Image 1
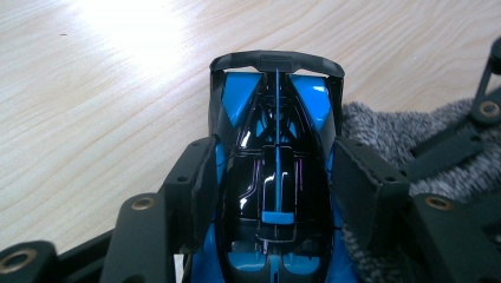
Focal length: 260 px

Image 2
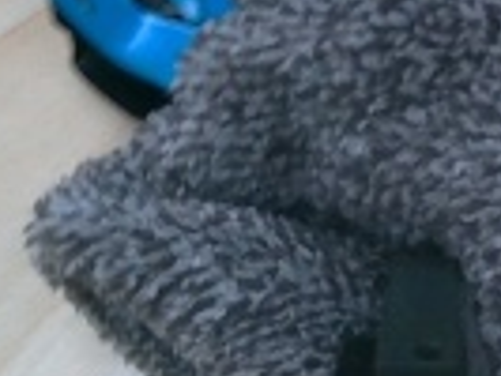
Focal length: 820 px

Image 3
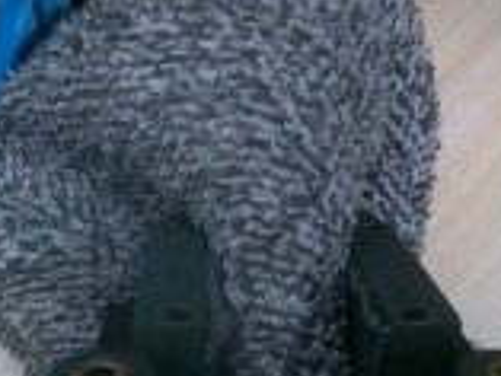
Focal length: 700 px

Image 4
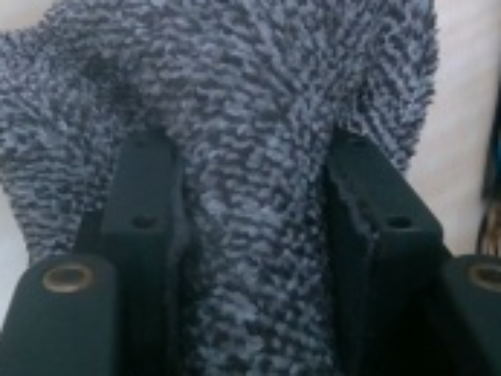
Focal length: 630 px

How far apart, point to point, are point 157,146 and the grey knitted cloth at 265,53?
0.7 inches
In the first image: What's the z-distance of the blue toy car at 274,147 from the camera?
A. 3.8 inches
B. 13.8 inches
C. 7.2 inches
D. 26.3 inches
A.
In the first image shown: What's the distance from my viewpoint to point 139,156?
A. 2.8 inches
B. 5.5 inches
B.
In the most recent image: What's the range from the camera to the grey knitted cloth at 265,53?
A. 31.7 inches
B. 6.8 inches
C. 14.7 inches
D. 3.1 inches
D.
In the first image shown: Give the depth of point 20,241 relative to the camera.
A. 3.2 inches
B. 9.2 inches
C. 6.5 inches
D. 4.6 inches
D.
